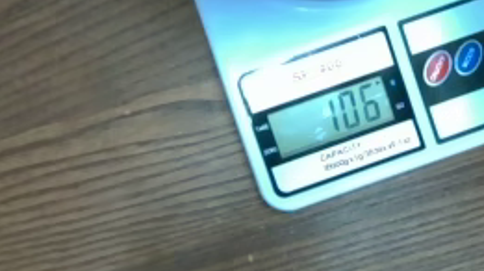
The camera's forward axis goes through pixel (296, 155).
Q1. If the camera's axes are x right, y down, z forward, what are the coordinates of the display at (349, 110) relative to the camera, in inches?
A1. (0.9, -0.8, 10.3)

